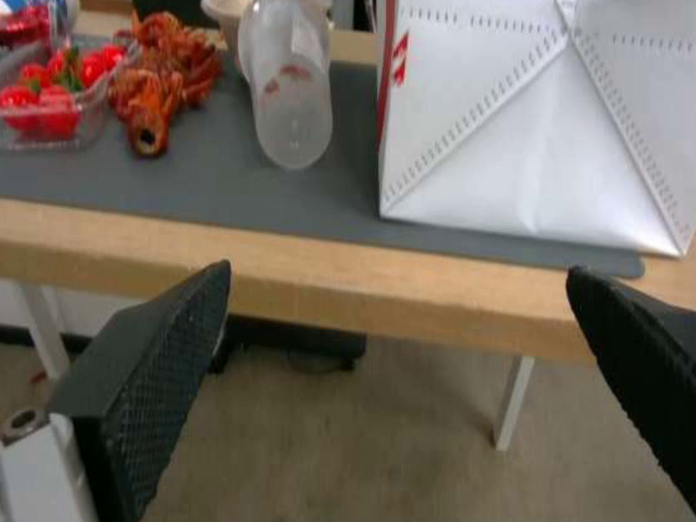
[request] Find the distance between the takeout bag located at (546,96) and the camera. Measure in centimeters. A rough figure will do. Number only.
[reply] 23
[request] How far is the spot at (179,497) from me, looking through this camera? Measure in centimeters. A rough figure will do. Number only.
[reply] 104
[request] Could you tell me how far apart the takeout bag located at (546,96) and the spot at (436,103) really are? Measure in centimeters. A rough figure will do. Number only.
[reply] 6
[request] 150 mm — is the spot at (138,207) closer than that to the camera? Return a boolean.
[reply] false
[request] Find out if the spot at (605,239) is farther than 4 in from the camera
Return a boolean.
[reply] true
